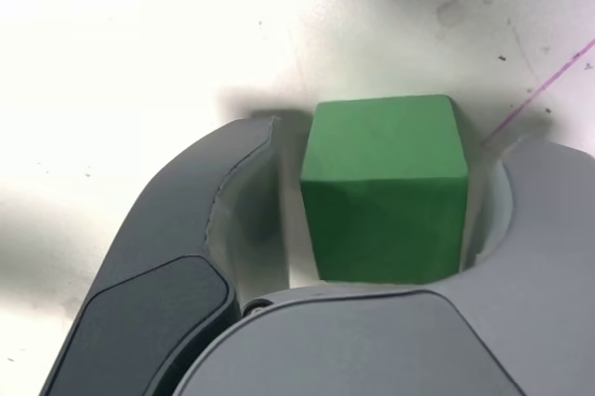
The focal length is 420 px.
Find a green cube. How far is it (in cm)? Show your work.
Location: (383, 187)
Opposite edges: (302, 189), (467, 189)
Size in the image = 467 − 302 = 165 px
Physical size ≈ 4.0 cm
Depth = focal length × physical size / size in the image = 420 × 4.0 / 165 = 10.2 cm
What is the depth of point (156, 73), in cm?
14.1
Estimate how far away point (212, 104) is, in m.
0.14
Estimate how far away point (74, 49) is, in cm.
14.2
